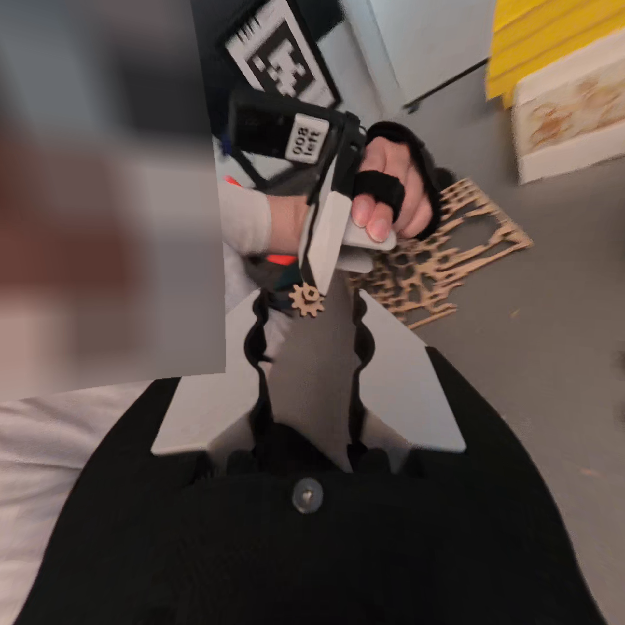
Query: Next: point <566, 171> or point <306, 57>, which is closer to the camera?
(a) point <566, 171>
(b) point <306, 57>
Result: (a) point <566, 171>
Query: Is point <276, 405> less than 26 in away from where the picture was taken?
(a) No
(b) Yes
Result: (b) Yes
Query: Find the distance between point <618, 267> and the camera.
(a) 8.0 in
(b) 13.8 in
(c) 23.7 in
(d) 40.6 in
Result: (a) 8.0 in
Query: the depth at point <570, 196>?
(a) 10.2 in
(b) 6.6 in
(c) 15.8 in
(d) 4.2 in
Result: (a) 10.2 in
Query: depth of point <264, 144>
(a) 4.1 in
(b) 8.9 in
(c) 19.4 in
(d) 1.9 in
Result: (b) 8.9 in
